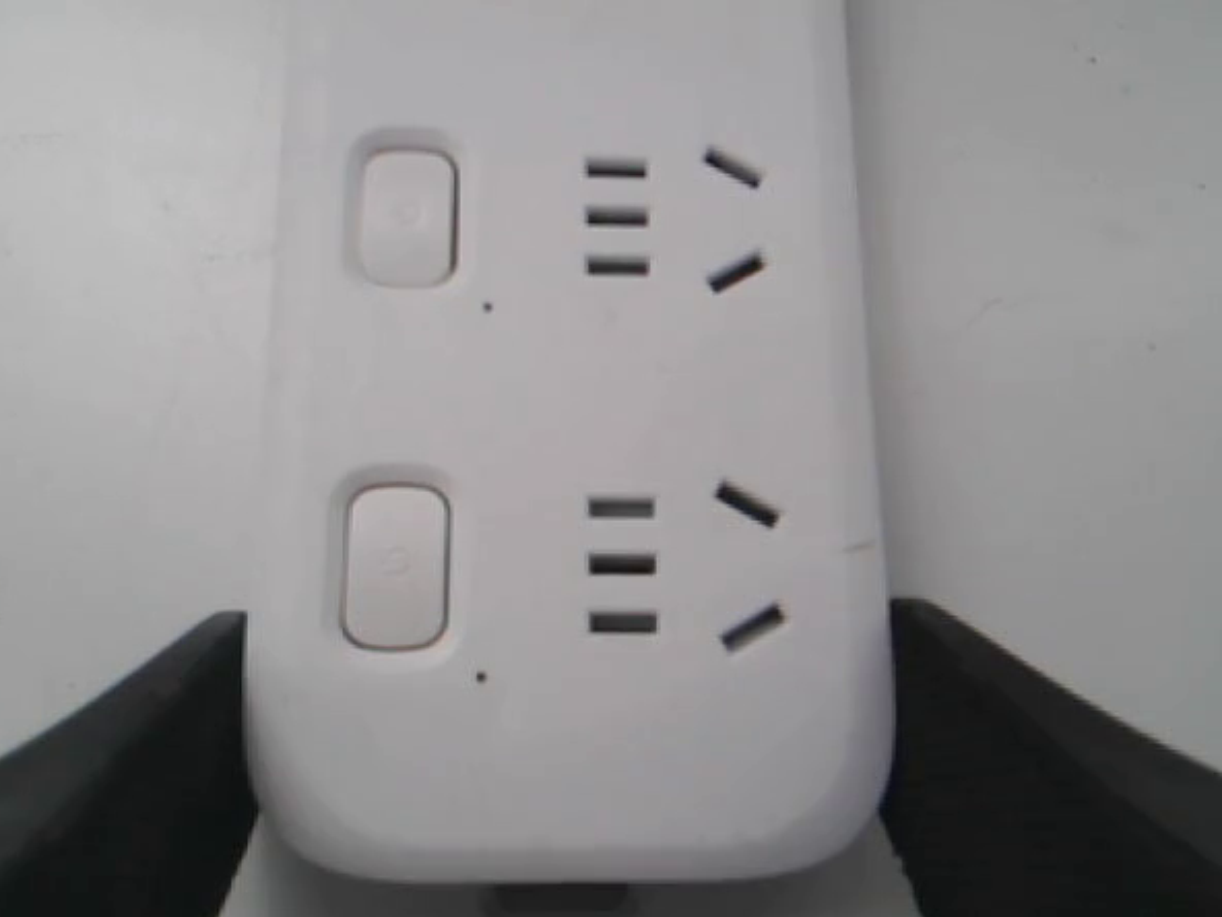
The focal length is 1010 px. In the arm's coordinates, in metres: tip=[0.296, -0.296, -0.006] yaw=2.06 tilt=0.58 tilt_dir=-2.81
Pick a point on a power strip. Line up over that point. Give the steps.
Power strip: at (562, 414)
Spot straight below the gripper: (571, 720)
Gap right in the image ≈ -0.004 m
Gap up in the image ≈ 0.033 m
Image right, in the arm's axes = (cos(yaw), sin(yaw)) = (cos(2.06), sin(2.06)) = (-0.470, 0.883)
Image up, in the arm's axes = (-sin(yaw), cos(yaw)) = (-0.883, -0.470)
Move = gap right * image right + gap up * image up = -0.004 * (-0.470, 0.883) + 0.033 * (-0.883, -0.470) = (-0.027, -0.019) m
New position = tip + move = (0.296, -0.296) + (-0.027, -0.019) = (0.269, -0.315) m
Length of the move = sqrt((-0.027)^2 + (-0.019)^2) = 0.033 m
Lined up already (within 0.02 m)? 0.033 >= 0.02, so no
